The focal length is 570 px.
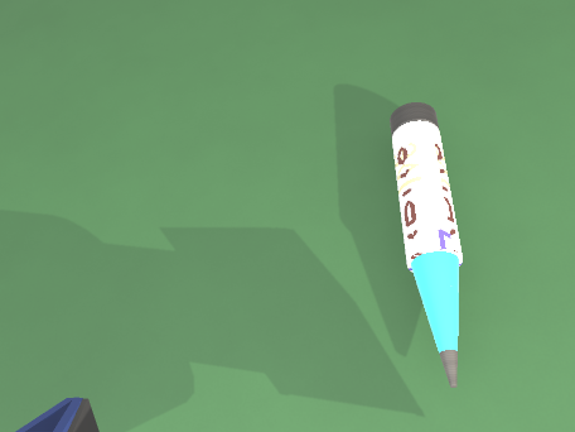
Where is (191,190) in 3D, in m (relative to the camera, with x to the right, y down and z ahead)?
(-0.040, -0.011, 0.241)

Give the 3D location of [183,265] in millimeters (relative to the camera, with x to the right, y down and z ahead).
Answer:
(-40, 19, 221)

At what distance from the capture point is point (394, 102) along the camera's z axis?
0.794 ft

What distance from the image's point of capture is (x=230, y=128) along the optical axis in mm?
255

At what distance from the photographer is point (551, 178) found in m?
0.20

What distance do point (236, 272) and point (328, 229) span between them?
38 millimetres

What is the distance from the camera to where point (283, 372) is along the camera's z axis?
0.19 m

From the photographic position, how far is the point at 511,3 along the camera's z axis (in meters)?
0.26

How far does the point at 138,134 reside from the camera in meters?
0.27

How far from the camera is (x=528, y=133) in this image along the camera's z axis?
0.22m

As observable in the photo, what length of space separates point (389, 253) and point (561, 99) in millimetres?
99

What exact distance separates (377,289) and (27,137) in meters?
0.19

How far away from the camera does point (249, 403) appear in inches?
7.33
